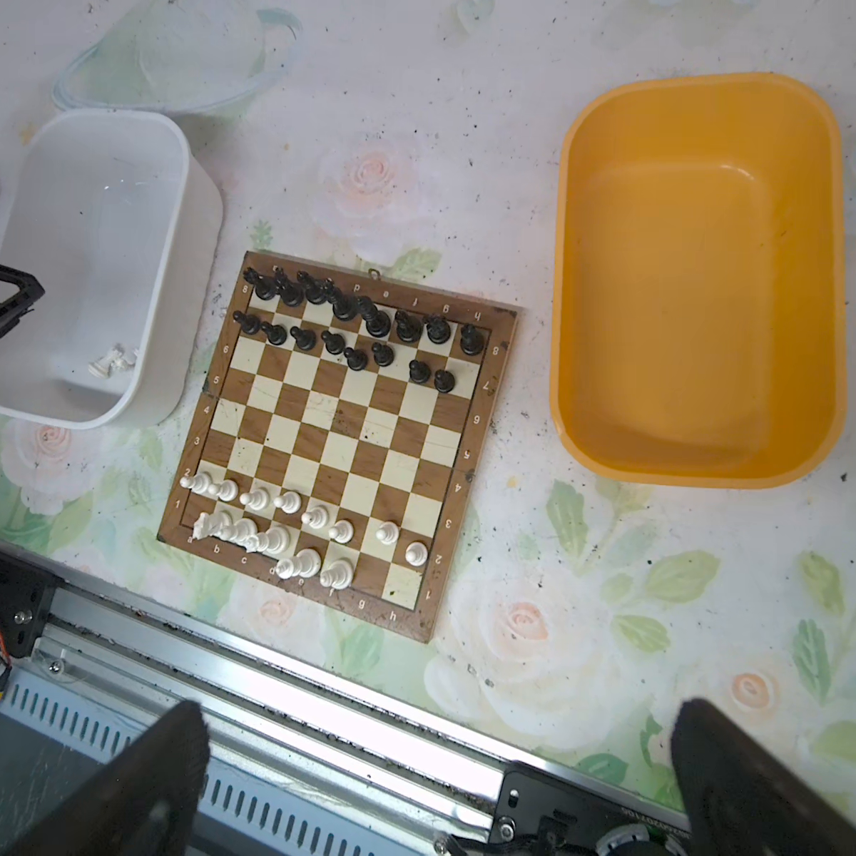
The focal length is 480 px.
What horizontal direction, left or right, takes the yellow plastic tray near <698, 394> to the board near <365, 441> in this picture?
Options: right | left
left
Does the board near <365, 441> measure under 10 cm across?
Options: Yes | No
No
